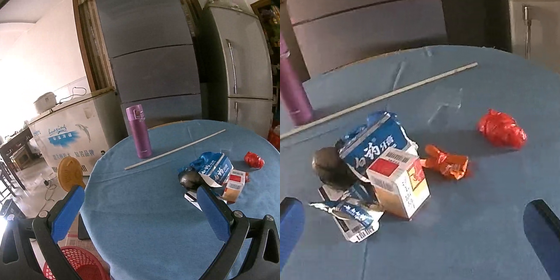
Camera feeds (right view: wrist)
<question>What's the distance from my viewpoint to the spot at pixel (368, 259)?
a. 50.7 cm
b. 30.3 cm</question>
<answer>b</answer>
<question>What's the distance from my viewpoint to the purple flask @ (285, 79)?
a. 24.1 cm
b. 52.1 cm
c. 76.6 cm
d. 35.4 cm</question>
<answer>b</answer>
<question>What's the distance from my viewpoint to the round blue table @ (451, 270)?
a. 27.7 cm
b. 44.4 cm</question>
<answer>a</answer>
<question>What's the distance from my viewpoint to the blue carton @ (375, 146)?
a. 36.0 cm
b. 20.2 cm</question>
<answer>a</answer>
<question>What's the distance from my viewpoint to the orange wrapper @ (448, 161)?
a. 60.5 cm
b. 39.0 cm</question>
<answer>b</answer>
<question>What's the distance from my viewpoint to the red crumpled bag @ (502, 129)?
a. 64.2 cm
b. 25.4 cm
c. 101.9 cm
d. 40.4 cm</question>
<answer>d</answer>
